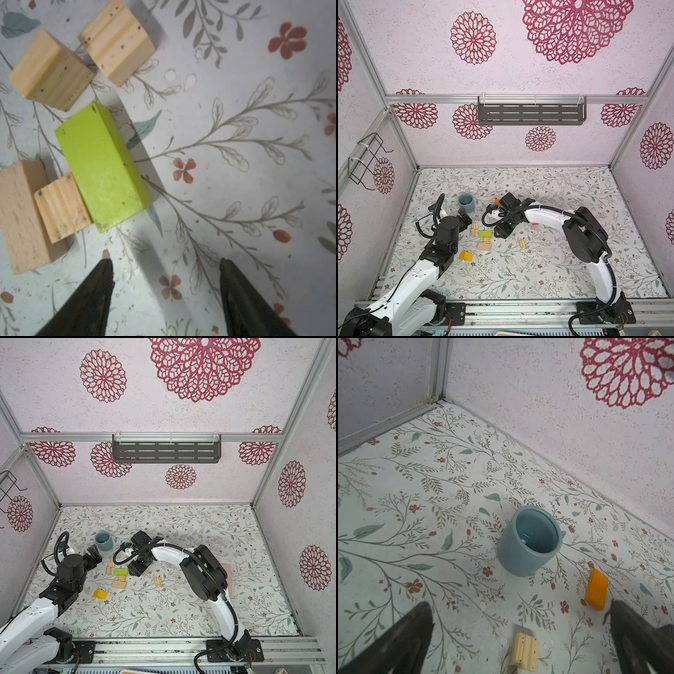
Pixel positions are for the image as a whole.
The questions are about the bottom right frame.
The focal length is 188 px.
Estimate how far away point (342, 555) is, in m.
0.212
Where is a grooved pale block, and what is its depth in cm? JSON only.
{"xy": [525, 651], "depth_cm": 21.7}
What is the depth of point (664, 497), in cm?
53.4
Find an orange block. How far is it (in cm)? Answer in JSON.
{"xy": [595, 590], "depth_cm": 31.2}
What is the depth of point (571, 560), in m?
0.344
